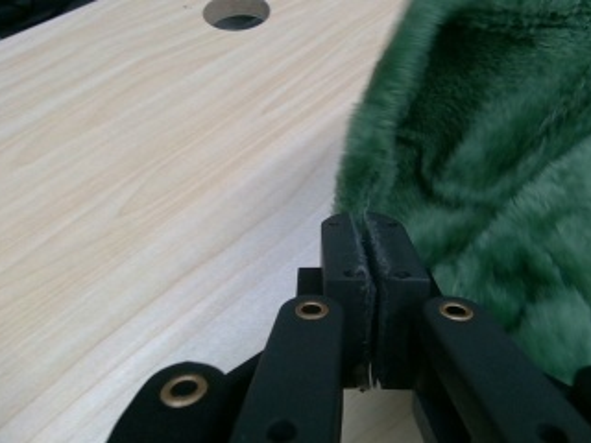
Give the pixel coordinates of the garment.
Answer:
(530, 185)

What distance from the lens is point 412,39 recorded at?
12.4 centimetres

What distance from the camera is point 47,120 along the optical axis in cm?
24.5

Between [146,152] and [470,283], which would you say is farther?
[146,152]

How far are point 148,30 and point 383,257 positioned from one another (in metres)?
0.280

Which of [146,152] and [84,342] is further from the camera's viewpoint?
[146,152]

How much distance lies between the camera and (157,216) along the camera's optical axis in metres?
0.207

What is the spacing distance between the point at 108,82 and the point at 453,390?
27.4 centimetres

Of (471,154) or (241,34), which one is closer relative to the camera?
(471,154)

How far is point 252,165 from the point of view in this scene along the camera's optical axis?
224 millimetres

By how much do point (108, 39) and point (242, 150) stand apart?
0.144 m

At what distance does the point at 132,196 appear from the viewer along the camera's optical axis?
215 mm

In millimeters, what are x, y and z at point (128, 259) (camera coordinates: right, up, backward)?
(-79, -18, -195)

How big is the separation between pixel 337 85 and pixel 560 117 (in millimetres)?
147

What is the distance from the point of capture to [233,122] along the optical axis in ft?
0.792

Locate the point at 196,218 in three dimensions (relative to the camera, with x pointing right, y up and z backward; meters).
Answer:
(-0.049, 0.001, -0.206)

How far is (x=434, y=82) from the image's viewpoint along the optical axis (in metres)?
0.137

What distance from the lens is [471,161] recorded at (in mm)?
142
